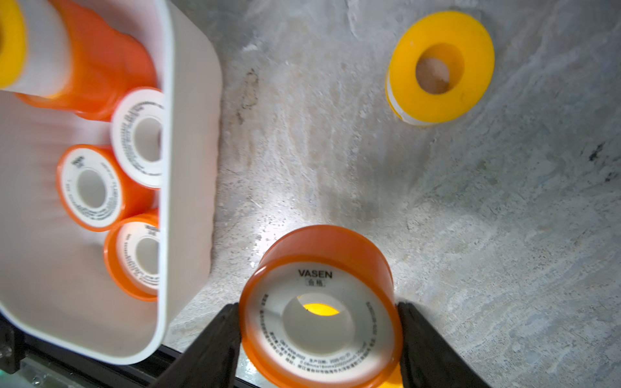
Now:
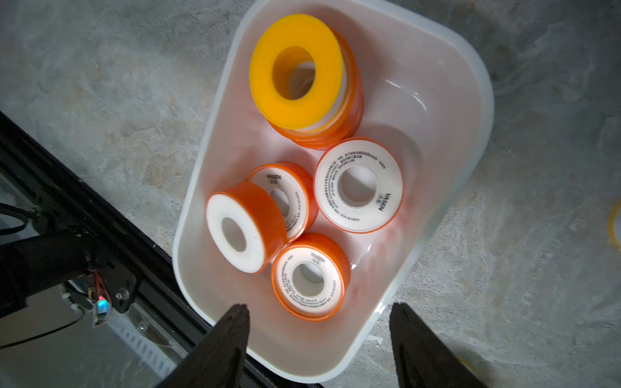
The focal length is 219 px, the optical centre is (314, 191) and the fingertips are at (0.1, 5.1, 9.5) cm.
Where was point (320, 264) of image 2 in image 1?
[156, 235]
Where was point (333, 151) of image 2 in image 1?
[118, 112]
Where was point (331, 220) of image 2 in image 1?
[141, 184]
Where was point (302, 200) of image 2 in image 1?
[113, 174]
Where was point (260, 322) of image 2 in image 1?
[105, 320]
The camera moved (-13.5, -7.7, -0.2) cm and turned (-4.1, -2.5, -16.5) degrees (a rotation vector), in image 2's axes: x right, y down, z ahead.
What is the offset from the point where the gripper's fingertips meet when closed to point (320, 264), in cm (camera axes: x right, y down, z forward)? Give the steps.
Same point in image 1: (156, 235)
Lens distortion: small
With the camera's turn undone = (156, 235) rotated by (4.1, 2.5, 16.5) degrees = (167, 175)
Parallax in x = 167 − 320 = -153 px
Pixels from centre = 167 − 314 = -147 px
Depth = (focal length × move right − pixels from centre × move ahead) ÷ parallax = (219 × (-13.5) − (-147) × (-0.2)) ÷ (-153) = (-2956.5 − 29.4) ÷ (-153) = -2985.9 ÷ (-153) = 19.5 cm
Right of the camera ≈ 0.5 cm
Down from the camera ≈ 6.0 cm
Offset = (right, down, depth) − fingertips = (0.5, 6.0, 19.5) − (0.1, 5.1, 9.5) = (0.4, 0.9, 10.0) cm
If I closed now, would that point be between the fingertips? no
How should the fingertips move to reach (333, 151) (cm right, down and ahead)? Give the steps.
Same point in image 1: (118, 112)
Lens distortion: small
With the camera's turn undone = (118, 112) rotated by (4.1, 2.5, 16.5) degrees = (160, 45)
Parallax in x = 160 − 333 = -173 px
Pixels from centre = 160 − 314 = -154 px
Depth = (focal length × move right − pixels from centre × move ahead) ÷ parallax = (219 × (-13.5) − (-154) × (-0.2)) ÷ (-173) = (-2956.5 − 30.8) ÷ (-173) = -2987.3 ÷ (-173) = 17.3 cm
Right of the camera ≈ 1.5 cm
Down from the camera ≈ -3.0 cm
Offset = (right, down, depth) − fingertips = (1.5, -3.0, 17.3) − (0.1, 5.1, 9.5) = (1.4, -8.1, 7.8) cm
If I closed now, would that point be between the fingertips? no
